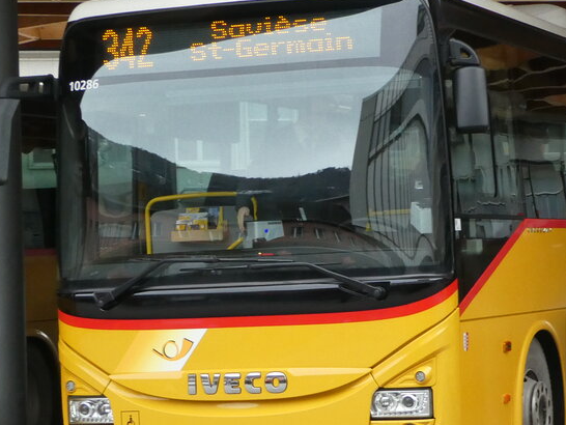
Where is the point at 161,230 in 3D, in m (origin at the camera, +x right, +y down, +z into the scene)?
(-0.72, 0.11, 10.08)

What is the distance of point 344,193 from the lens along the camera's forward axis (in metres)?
9.75

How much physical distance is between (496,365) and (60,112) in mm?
3120

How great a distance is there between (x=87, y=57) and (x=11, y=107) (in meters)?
0.59

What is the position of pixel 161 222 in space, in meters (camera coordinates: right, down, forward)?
(-0.72, 0.06, 10.07)

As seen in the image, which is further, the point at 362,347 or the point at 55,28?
the point at 55,28

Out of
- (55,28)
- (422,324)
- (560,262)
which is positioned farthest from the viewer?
(55,28)

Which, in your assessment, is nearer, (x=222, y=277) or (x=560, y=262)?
(x=222, y=277)

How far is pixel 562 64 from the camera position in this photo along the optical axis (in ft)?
41.4

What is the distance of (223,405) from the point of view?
9.94m

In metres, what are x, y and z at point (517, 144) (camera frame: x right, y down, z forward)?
(1.59, -0.46, 11.44)

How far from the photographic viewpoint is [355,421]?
31.8 ft

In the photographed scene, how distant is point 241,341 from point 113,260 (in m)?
0.95

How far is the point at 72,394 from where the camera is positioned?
411 inches

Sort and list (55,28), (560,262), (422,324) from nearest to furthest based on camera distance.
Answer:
(422,324), (560,262), (55,28)

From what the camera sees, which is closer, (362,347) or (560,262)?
(362,347)

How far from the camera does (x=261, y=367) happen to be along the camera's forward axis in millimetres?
9884

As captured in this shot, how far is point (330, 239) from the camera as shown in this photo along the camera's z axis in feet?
32.1

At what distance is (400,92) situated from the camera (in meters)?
9.84

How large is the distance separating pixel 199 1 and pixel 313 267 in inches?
70.3

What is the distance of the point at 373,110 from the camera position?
387 inches

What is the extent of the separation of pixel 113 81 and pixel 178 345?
1.66 meters

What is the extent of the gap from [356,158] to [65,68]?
6.53 ft
